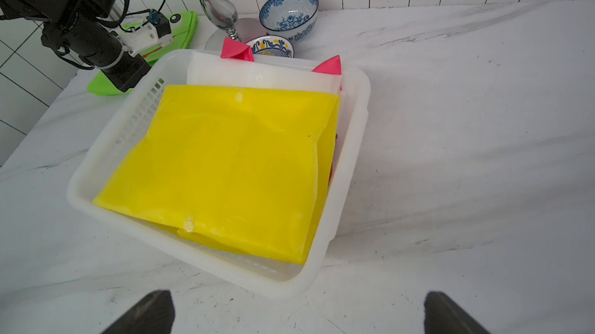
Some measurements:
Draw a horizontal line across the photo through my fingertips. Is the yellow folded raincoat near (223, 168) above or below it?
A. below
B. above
B.
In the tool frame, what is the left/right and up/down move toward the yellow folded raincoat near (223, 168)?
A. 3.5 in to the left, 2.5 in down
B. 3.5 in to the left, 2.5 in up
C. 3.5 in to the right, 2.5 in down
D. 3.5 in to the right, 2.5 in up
A.
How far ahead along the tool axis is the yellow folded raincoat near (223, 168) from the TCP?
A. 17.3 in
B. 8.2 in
B.
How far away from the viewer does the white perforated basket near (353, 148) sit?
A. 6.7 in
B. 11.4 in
B.
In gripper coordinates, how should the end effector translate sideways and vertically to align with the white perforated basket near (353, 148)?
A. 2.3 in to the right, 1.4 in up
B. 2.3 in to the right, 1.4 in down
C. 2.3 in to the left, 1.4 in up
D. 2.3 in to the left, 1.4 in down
B.
